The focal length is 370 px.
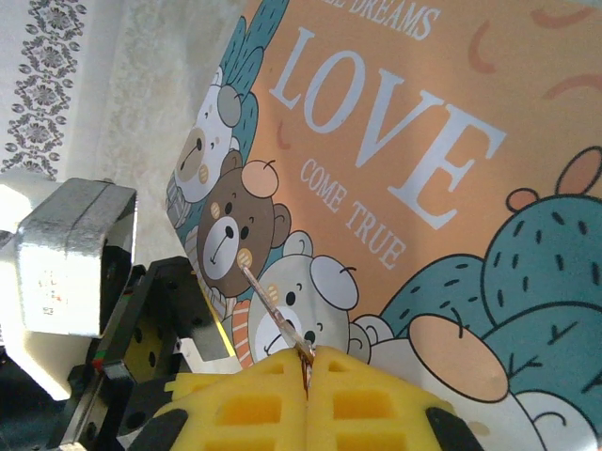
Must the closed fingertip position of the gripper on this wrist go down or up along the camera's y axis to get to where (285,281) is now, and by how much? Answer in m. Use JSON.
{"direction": "up", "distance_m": 0.019}

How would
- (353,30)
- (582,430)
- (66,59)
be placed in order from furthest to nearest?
1. (66,59)
2. (353,30)
3. (582,430)

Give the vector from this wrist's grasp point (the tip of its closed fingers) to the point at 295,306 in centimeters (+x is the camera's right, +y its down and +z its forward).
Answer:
(-0.2, -1.2, 1.9)

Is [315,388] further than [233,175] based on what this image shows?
No

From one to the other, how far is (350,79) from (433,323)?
70 millimetres

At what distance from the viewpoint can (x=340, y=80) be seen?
0.109m

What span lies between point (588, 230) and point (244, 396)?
70 mm

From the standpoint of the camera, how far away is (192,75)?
1.153 feet

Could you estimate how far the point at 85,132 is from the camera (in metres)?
0.617

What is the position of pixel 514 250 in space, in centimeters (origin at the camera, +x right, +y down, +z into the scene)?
(4.3, 0.4, 7.3)

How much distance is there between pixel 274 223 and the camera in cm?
12.4

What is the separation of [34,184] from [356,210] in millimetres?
103

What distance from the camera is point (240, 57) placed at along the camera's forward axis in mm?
150

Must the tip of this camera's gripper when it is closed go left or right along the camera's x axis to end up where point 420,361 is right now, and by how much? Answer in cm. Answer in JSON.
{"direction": "right", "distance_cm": 2.7}

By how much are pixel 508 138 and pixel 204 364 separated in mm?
265

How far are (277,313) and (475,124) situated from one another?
7.4cm

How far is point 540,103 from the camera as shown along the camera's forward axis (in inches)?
2.83

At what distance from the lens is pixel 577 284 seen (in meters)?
0.065

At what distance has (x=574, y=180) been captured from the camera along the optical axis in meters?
0.067

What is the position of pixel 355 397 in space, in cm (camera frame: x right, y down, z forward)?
(1.0, 3.3, 7.1)

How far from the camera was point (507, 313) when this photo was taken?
7.3 centimetres

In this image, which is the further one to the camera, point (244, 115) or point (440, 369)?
point (244, 115)

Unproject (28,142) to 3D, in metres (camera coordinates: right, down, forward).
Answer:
(-0.424, -0.136, 0.569)

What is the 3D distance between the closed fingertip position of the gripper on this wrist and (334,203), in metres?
0.046

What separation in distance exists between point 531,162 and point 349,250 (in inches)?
1.88

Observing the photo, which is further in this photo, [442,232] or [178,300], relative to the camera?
[178,300]

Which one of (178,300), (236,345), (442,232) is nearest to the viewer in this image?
(442,232)
